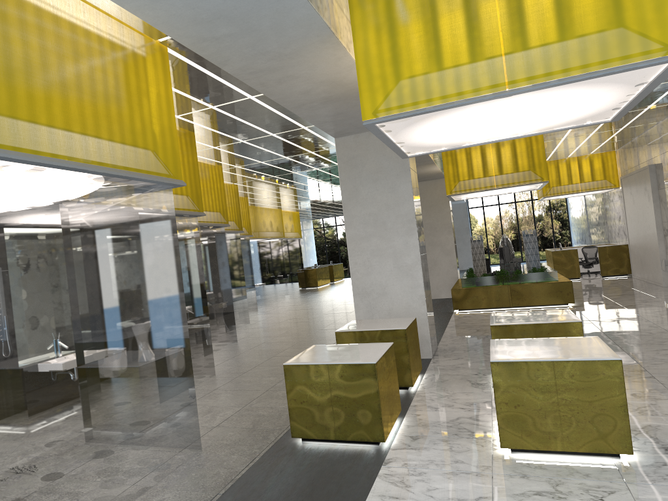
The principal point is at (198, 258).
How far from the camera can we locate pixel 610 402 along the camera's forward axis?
6.14 m

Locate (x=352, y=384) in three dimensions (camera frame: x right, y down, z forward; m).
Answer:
(2.05, 1.68, 7.46)

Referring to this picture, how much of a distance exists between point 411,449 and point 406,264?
6413 mm

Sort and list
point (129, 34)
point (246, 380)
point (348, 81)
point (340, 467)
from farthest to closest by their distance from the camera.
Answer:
point (246, 380)
point (348, 81)
point (129, 34)
point (340, 467)

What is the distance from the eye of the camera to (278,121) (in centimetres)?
1331

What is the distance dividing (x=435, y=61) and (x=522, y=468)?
468cm

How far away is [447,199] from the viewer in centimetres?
2491

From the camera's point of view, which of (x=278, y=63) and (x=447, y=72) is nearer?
(x=447, y=72)

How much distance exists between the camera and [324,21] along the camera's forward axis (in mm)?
6582

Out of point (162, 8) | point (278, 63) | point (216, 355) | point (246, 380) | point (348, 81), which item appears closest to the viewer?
point (162, 8)

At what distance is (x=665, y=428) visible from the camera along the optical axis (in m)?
6.98

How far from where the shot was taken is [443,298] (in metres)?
25.1

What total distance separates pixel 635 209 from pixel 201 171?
19.1 meters

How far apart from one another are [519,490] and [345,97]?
6757 millimetres

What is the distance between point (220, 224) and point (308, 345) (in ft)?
15.4

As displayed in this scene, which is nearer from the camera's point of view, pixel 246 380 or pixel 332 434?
pixel 332 434

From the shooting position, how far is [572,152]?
82.0 ft

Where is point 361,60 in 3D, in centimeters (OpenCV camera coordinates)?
(196, -237, 665)

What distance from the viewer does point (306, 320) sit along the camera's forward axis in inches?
882

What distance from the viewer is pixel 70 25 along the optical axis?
625cm

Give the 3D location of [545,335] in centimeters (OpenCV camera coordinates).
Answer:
(558, 123, 897)

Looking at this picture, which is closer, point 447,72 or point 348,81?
point 447,72

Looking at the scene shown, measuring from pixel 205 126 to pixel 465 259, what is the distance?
38.5 meters
